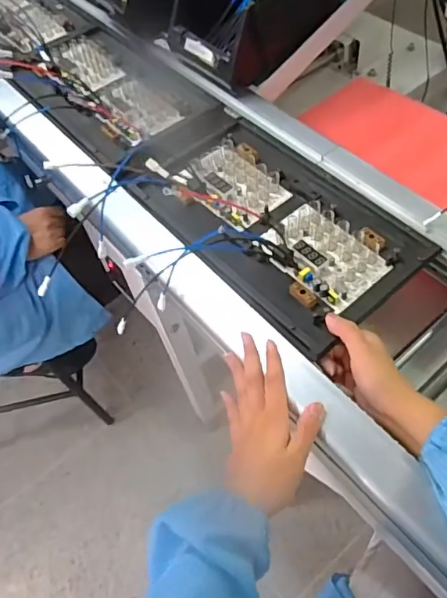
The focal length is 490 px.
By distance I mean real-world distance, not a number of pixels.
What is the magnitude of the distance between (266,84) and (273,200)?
25.7 centimetres

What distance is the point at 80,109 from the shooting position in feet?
2.460

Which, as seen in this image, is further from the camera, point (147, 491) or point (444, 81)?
point (147, 491)

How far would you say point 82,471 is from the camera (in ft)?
4.010

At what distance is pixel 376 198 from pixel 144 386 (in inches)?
36.96

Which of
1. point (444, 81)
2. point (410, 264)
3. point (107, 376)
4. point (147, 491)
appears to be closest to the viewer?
point (410, 264)

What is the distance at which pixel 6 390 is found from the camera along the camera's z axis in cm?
134.0

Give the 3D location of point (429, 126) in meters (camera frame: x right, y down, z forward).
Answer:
(0.315, -0.263, 0.734)

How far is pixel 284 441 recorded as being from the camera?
432mm

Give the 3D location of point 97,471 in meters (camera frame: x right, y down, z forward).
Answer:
(-0.303, 0.418, 1.222)

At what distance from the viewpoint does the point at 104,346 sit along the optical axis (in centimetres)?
141.1

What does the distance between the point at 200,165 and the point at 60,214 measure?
34.6 cm

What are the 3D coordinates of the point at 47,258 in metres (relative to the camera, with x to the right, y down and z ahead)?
(-0.305, -0.071, 0.886)

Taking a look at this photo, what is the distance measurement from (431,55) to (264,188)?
53.0 cm

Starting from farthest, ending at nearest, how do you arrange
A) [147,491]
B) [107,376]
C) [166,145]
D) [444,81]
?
[107,376] > [147,491] > [444,81] > [166,145]

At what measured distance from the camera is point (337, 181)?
2.026ft

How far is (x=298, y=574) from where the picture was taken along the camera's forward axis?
1027 millimetres

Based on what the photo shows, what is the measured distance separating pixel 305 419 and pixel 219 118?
46.9cm

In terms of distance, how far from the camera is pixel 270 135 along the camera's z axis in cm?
67.4

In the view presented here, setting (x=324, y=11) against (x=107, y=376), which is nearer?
(x=324, y=11)

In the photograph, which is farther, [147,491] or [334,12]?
[147,491]

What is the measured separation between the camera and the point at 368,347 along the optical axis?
0.471 metres

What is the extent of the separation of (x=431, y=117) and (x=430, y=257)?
0.331 m
